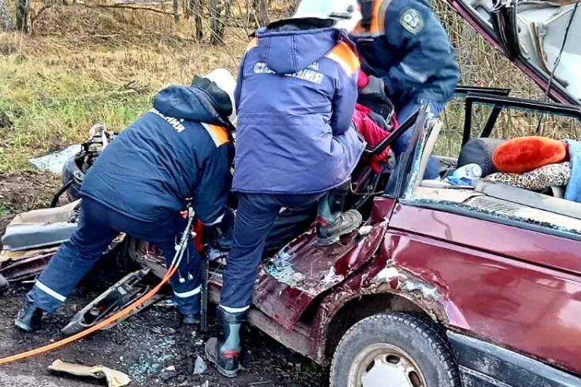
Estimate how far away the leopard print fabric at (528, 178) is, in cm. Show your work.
Endpoints: (484, 177), (570, 164)
Actual size ≈ 37.1 cm
Size in pixels = sqrt((570 - 484)^2 + (177 - 164)^2) = 87 px
Focal length ≈ 670 px
Distance = focal length * actual size / size in pixels = 670 * 37.1 / 87 = 285.7 cm
